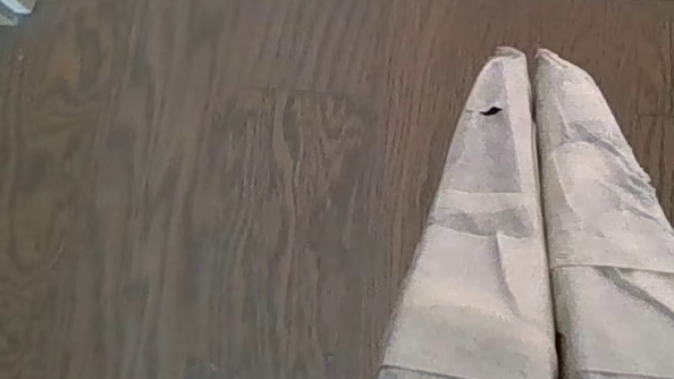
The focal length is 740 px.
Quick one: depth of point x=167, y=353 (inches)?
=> 27.4in.
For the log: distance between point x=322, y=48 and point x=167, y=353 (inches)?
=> Close to 12.4in.
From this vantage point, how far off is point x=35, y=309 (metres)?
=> Approximately 0.728m.
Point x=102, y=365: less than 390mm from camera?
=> Nope.
